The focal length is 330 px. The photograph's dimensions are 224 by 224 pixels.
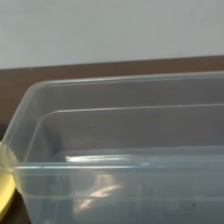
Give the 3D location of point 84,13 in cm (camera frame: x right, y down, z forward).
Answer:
(-4.9, -17.0, 56.2)

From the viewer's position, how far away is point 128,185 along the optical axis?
0.770ft

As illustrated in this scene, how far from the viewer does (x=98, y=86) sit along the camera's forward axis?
325 millimetres

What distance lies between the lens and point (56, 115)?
339mm

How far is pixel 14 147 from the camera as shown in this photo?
25.6 cm

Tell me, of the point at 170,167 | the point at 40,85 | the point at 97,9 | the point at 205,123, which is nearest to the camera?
the point at 170,167

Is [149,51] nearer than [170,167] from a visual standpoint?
No

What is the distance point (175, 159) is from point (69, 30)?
32.3 cm

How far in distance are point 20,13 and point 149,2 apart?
22.4 cm

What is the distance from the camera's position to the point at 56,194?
24.0 cm

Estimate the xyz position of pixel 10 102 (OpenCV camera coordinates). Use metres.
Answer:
(-0.162, -0.015, 0.507)

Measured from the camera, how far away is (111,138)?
1.196 ft

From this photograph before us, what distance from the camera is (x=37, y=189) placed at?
9.27 inches

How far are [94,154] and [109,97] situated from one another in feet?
0.250

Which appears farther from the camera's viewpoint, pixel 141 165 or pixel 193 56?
pixel 193 56

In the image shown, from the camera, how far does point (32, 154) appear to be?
0.961 feet

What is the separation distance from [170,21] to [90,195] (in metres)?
0.409

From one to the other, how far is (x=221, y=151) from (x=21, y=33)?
0.400 meters

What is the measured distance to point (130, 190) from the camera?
238 mm

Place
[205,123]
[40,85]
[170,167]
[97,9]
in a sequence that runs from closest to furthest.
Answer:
[170,167] → [40,85] → [205,123] → [97,9]

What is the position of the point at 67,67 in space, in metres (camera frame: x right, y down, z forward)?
(-0.085, -0.084, 0.608)

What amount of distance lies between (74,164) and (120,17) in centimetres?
39.9
